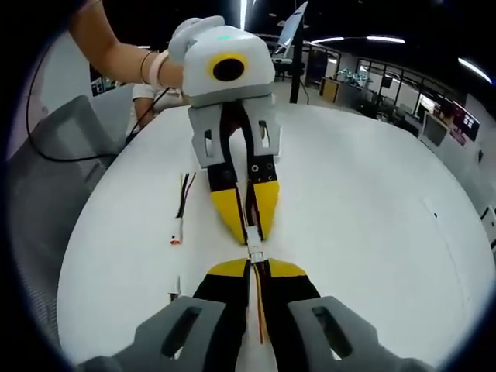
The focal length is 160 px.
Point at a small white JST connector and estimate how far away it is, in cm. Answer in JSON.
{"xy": [253, 242], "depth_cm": 13.0}
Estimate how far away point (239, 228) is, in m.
0.13
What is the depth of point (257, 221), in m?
0.14
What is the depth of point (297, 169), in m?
0.22
